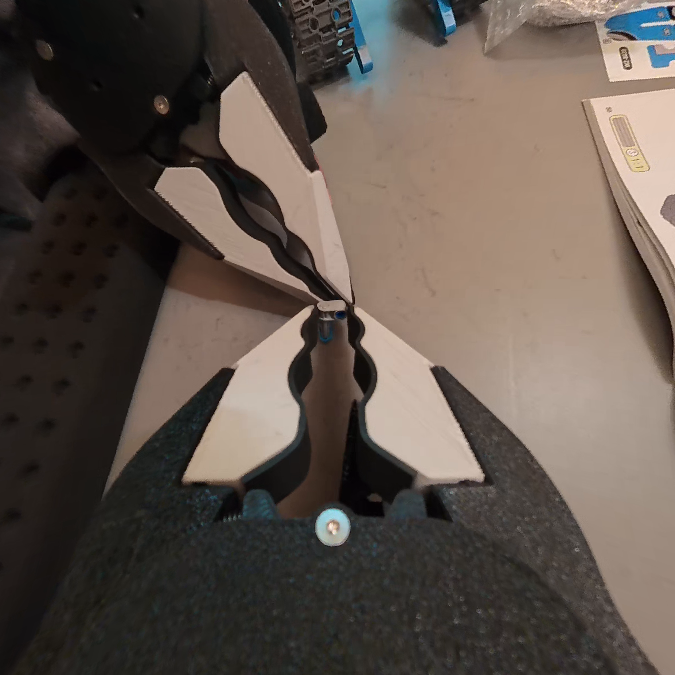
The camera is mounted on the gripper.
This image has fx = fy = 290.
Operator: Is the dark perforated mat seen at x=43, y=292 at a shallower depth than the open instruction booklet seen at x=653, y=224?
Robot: no
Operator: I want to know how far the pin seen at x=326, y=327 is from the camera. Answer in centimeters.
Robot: roughly 16.5 cm
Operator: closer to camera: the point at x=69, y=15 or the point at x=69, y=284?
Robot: the point at x=69, y=15
